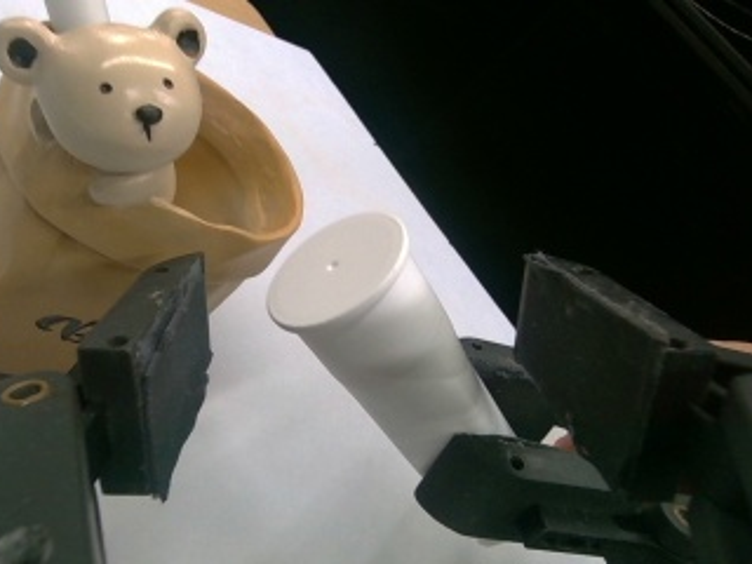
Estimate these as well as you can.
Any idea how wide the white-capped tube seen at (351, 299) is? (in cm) 2.4
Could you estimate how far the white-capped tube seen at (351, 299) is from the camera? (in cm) 8.2
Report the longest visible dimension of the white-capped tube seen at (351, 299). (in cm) 5.0
